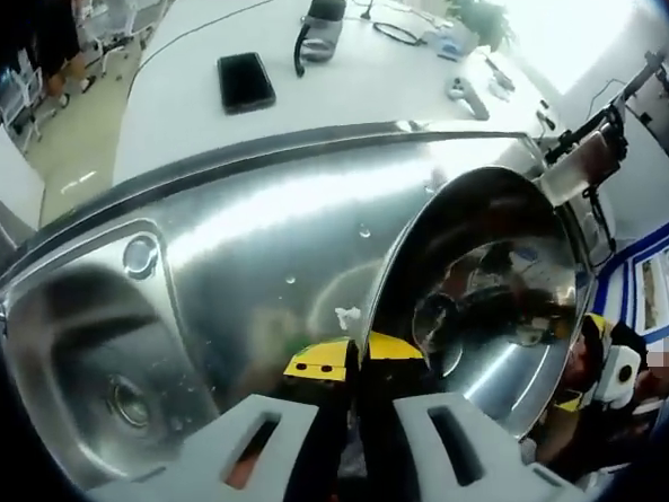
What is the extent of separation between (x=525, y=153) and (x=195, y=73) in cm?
67.4

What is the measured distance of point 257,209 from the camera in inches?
7.47

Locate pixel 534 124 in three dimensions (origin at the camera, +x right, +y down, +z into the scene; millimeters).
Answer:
(783, -480, 589)

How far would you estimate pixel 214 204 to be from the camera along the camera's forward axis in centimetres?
18.2

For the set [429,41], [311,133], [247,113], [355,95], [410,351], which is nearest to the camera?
[410,351]

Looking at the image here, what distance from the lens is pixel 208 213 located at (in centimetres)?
17.8

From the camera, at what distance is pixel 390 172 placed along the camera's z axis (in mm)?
235

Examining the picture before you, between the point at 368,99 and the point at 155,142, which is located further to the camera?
the point at 368,99

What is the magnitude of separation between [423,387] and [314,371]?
4.0cm

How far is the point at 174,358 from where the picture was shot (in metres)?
0.142

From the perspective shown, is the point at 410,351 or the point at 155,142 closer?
the point at 410,351

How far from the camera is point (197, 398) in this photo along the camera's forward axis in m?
0.136

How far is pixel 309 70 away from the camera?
327 mm

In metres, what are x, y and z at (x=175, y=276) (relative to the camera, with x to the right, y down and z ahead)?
(-0.126, 0.023, 0.159)

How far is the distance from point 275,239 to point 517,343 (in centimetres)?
23.7

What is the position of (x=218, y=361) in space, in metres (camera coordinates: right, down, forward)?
(-0.087, 0.083, 0.150)

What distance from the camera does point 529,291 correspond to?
0.156m

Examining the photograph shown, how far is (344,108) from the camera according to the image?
1.027ft

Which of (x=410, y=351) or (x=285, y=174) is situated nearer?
(x=410, y=351)

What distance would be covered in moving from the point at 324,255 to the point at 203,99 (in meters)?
0.296

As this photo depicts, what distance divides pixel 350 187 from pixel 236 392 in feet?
0.656

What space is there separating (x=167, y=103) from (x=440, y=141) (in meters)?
0.410

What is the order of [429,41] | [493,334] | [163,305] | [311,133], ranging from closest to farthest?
[163,305] → [493,334] → [311,133] → [429,41]
